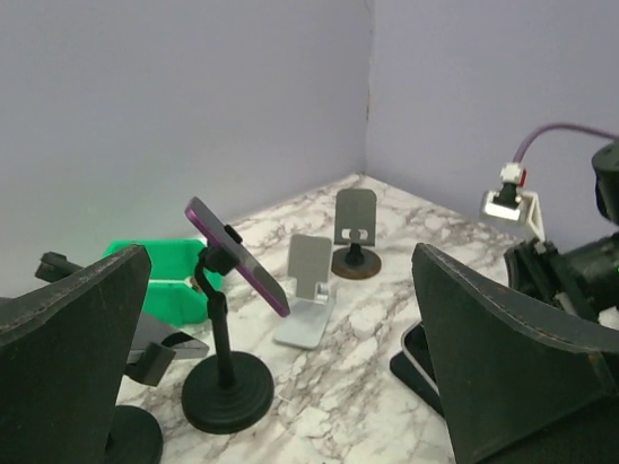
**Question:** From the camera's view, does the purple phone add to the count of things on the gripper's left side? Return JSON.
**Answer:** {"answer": "yes"}

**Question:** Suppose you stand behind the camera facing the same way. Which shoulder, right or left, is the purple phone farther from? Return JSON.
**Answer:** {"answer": "right"}

